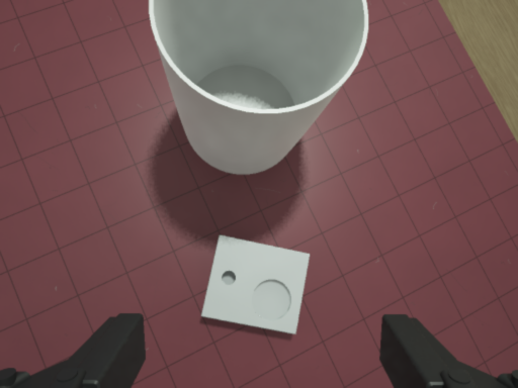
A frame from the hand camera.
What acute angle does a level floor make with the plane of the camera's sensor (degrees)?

11

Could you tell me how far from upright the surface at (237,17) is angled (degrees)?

1

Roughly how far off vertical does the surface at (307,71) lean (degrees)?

1

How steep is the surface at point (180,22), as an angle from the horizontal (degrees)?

89

